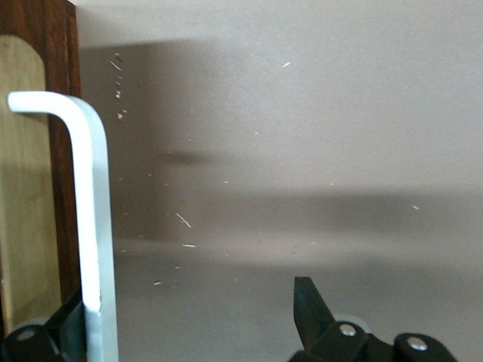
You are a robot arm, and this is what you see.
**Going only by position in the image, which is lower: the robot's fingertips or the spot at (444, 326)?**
The spot at (444, 326).

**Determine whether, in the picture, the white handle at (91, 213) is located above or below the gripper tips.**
Above.

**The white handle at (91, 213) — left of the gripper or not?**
Yes.

